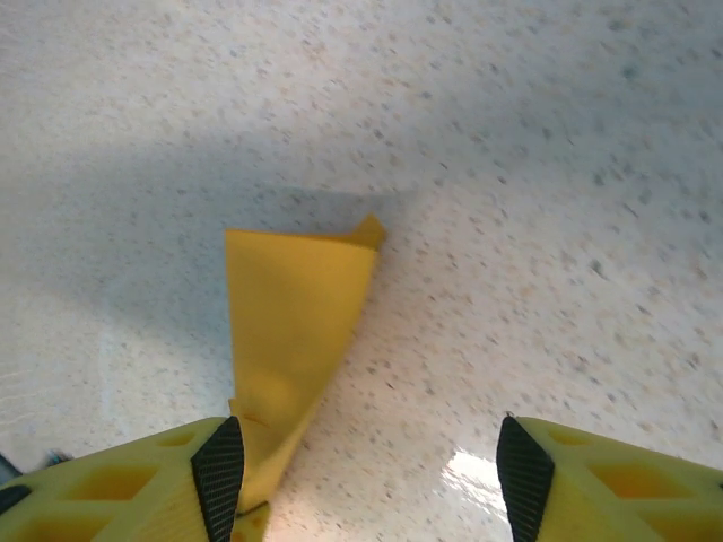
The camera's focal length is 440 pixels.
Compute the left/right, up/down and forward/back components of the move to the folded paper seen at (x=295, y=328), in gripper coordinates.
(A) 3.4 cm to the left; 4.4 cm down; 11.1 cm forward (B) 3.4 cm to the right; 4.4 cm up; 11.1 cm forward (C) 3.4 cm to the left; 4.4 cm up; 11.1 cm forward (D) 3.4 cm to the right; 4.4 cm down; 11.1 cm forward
(A) 3.4 cm to the left; 4.4 cm down; 11.1 cm forward
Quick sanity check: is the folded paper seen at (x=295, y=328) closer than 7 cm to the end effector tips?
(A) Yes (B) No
(B) No
